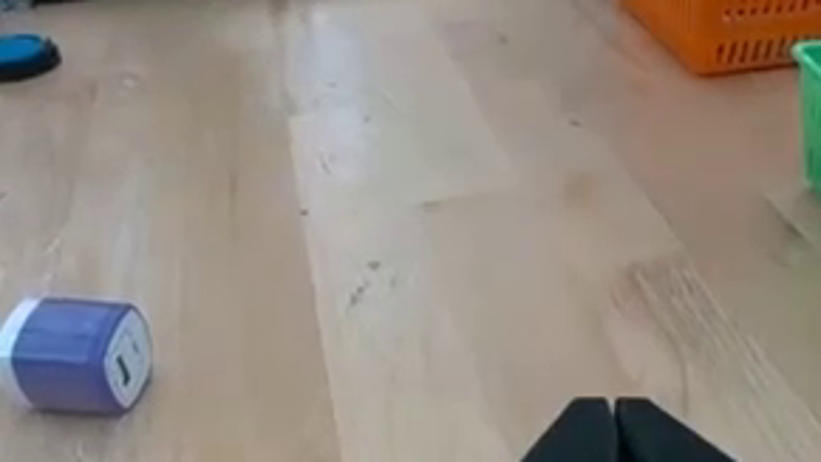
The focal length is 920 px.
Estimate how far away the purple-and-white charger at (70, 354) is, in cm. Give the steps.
Actual size ≈ 3.5 cm
Edge pixels: (70, 299), (70, 412)
Size in pixels = 412 - 299 = 113 px
Distance = focal length × actual size / size in pixels = 920 × 3.5 / 113 = 28.5 cm
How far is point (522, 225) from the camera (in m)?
0.37
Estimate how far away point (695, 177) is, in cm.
39.8
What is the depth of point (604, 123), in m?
0.44
